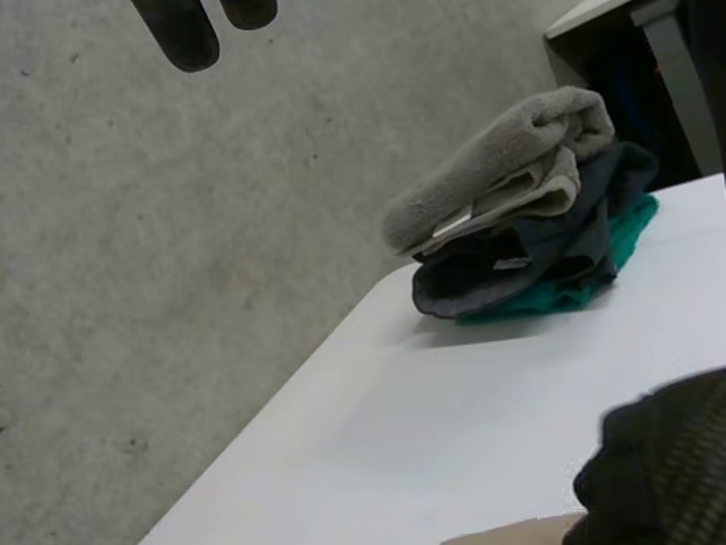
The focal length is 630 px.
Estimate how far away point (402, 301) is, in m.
0.815
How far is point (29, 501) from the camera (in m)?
0.540
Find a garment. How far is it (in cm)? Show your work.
Pixel: (567, 116)
Endpoints: (383, 220), (602, 104)
Size in pixels = √((602 - 383)² + (220 - 104)²) = 248 px
Actual size ≈ 23.7 cm
Depth = focal length · actual size / size in pixels = 630 · 23.7 / 248 = 60.2 cm
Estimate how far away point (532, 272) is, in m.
0.533
